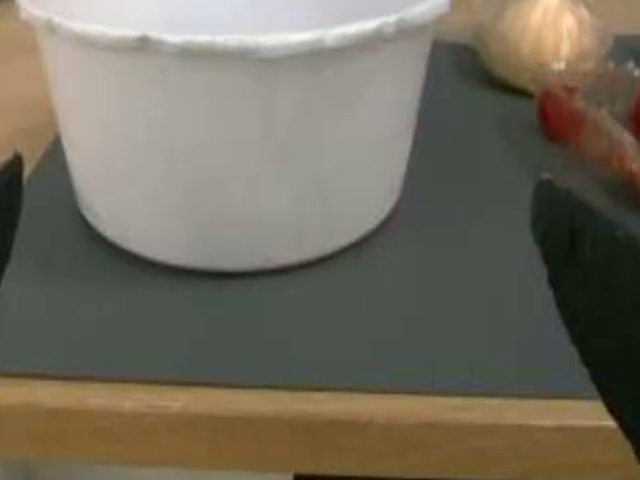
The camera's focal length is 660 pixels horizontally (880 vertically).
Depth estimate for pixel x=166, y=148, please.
27.4 centimeters
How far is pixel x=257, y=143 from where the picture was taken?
27.3 centimeters
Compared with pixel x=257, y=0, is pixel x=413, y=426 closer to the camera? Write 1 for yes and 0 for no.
1
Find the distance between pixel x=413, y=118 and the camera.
33.7 centimeters
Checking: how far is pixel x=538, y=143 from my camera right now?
42.5 centimeters
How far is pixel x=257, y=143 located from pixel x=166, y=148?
3.9 centimeters
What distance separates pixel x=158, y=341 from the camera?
27.6 centimeters
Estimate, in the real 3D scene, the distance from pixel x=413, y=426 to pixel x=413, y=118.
12.8 centimeters
